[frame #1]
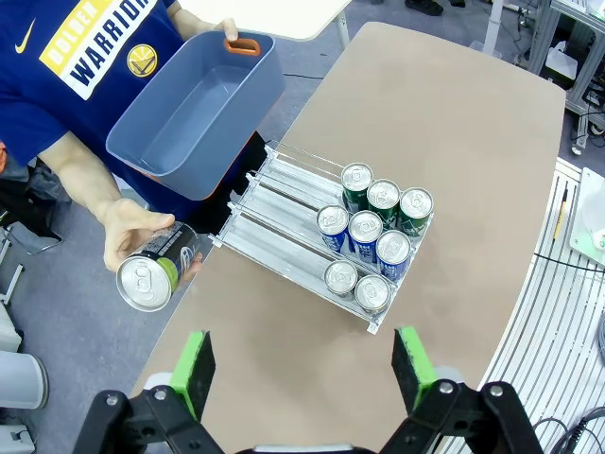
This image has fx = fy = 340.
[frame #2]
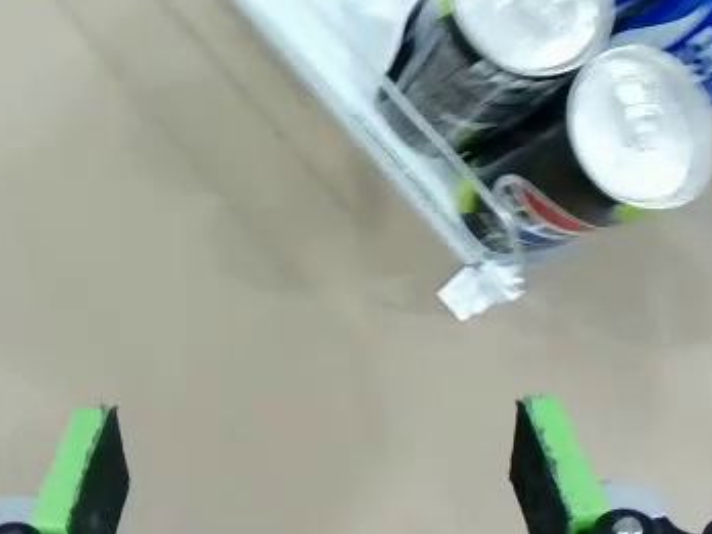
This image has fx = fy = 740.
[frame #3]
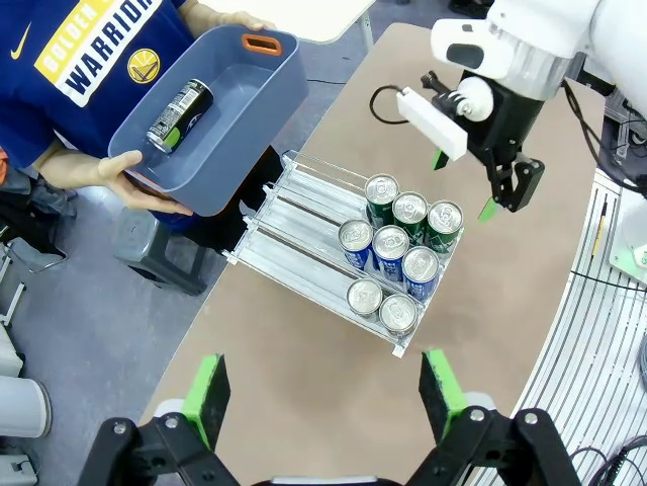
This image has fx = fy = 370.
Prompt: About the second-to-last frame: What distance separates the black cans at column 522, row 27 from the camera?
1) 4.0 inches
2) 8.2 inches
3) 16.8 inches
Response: 2

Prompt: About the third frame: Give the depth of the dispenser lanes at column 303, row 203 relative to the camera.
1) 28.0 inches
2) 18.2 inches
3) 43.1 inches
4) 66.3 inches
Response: 1

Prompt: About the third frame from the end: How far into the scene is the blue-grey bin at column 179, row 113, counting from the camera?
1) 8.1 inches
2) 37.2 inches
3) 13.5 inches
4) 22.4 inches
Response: 4

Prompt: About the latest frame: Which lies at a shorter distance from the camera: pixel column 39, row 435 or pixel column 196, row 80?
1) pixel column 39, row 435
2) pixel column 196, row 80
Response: 2

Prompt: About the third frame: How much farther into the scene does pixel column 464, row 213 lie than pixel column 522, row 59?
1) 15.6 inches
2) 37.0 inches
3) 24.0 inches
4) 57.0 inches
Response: 1

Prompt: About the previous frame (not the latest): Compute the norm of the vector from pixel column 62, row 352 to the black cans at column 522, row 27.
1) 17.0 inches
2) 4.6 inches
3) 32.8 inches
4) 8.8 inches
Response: 4

